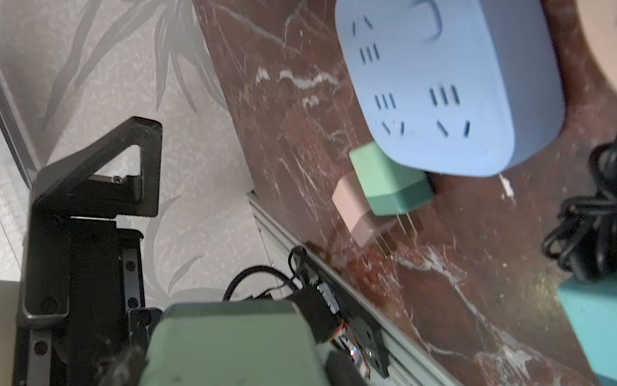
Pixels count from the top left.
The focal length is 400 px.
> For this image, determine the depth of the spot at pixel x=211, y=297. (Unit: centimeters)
Approx. 84.4 centimeters
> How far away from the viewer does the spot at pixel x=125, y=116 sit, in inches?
Approx. 26.6 inches
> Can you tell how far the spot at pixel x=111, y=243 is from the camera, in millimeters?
Approx. 213 millimeters
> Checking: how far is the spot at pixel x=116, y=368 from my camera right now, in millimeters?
Approx. 84 millimeters
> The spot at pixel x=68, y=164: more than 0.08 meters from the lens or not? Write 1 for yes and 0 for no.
1
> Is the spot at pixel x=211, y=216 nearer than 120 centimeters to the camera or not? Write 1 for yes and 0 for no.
1
